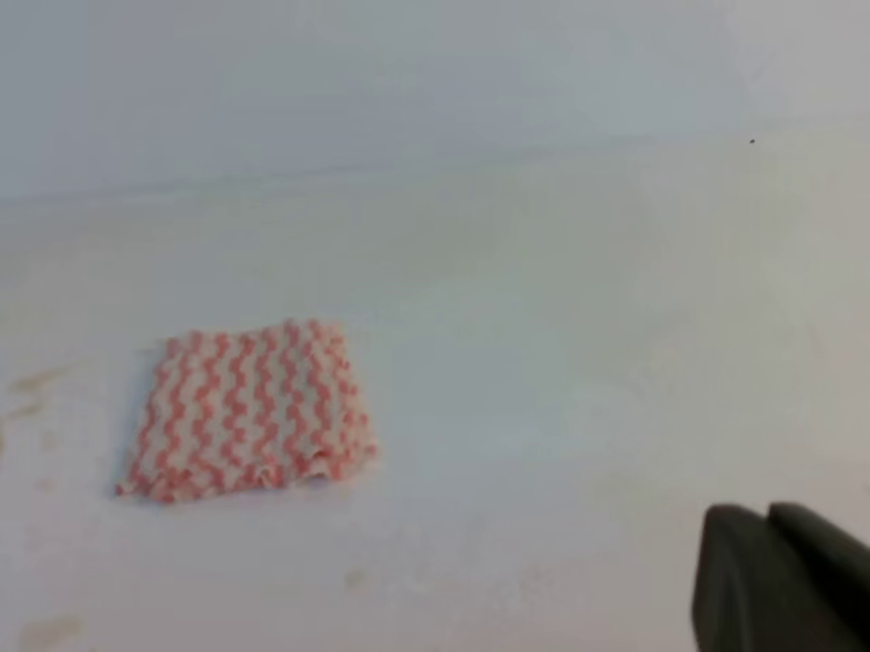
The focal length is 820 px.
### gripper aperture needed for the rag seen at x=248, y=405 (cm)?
Roughly 9.7 cm

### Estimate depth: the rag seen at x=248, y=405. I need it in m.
Roughly 0.372 m

